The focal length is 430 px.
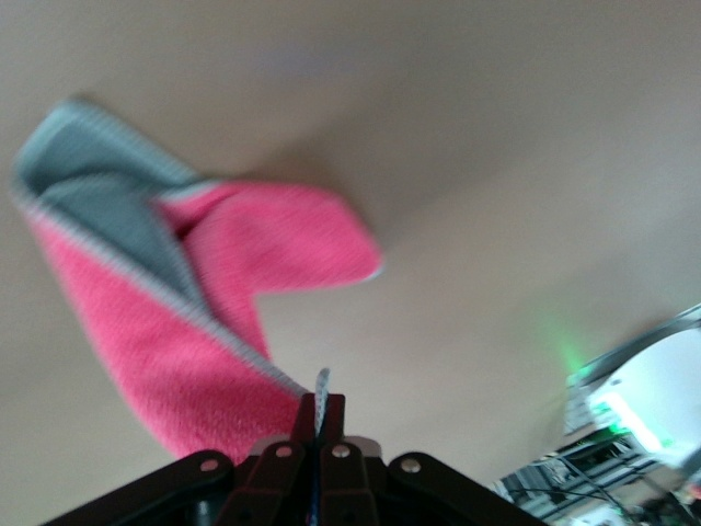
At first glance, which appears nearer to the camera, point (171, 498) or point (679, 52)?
point (171, 498)

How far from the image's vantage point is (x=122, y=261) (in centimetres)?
18.5

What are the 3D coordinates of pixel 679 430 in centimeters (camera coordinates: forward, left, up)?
(46.1, -35.8, -18.1)

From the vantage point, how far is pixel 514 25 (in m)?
0.20

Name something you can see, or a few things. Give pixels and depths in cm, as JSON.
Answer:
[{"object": "magenta-pink cloth", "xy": [209, 307], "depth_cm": 19.9}]

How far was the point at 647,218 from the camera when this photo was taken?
33.9cm

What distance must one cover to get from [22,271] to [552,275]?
0.35m

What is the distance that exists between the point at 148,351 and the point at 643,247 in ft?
1.28

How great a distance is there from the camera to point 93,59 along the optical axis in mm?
157

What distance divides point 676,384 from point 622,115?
365 millimetres

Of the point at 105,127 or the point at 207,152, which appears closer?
the point at 105,127

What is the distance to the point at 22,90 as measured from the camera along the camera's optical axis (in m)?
0.15

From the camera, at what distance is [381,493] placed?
0.351 feet

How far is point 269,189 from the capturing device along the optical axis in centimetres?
21.2

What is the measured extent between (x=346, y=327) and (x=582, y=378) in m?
0.37

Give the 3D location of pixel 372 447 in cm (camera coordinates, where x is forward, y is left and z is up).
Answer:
(12.9, -0.6, -5.6)

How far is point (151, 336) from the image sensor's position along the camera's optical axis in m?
0.19

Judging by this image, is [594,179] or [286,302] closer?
[286,302]
